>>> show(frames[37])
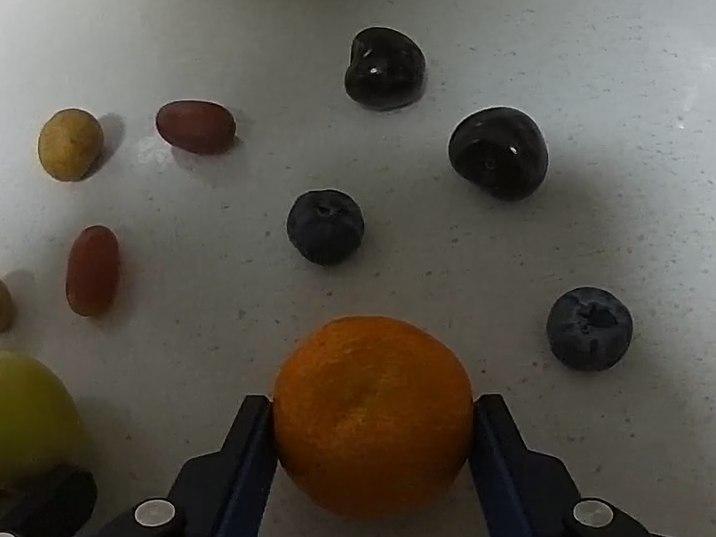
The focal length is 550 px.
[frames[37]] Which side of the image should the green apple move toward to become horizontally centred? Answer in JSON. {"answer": "right"}
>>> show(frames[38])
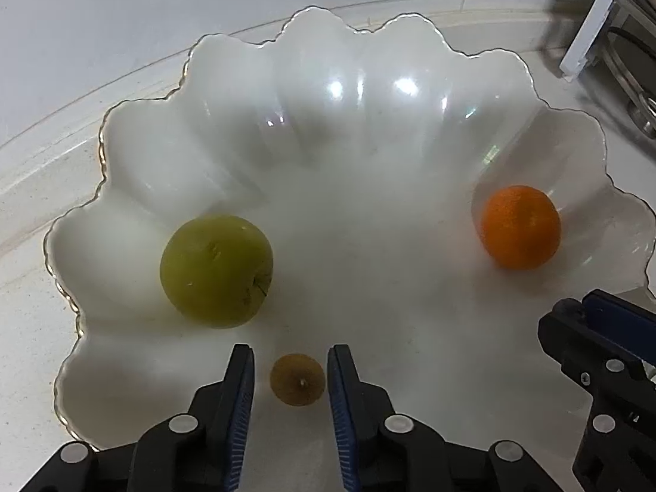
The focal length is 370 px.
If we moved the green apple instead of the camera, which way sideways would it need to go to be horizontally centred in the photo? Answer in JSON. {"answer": "right"}
